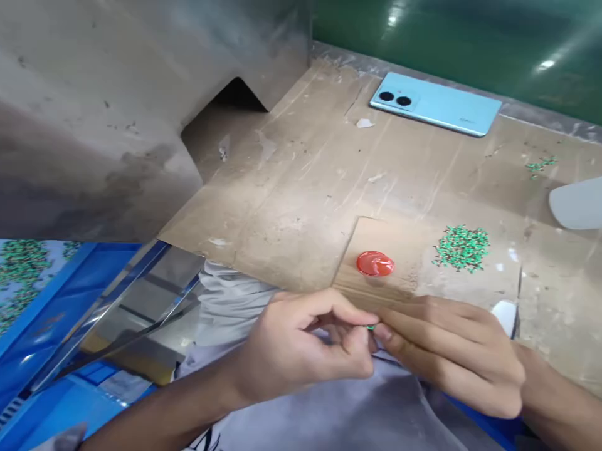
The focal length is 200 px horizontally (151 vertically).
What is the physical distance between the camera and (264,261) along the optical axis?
0.770ft

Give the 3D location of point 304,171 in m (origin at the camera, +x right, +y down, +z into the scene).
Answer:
(0.004, -0.094, 0.256)

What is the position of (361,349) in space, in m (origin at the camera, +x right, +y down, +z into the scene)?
(0.039, 0.106, 0.124)

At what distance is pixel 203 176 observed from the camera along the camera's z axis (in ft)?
0.85

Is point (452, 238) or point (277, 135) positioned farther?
point (277, 135)

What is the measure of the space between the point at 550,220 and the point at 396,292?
228mm

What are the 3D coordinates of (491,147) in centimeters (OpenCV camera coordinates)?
(25.3, -13.7, 25.5)

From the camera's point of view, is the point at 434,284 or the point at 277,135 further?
the point at 277,135

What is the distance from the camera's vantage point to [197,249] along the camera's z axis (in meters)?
0.24

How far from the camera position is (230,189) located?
254 mm

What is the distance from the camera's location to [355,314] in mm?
137

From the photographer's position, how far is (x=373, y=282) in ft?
0.73

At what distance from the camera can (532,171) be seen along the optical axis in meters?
0.25

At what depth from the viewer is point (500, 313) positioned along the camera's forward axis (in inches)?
8.50

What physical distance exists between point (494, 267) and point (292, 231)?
24.6 centimetres

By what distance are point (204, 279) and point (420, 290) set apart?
12.87 inches

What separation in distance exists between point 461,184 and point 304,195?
202mm

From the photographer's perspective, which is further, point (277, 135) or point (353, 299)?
point (277, 135)

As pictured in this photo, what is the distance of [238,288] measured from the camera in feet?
1.05

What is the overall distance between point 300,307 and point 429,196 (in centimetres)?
23.3

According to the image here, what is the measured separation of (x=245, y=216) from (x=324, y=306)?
16.7 cm
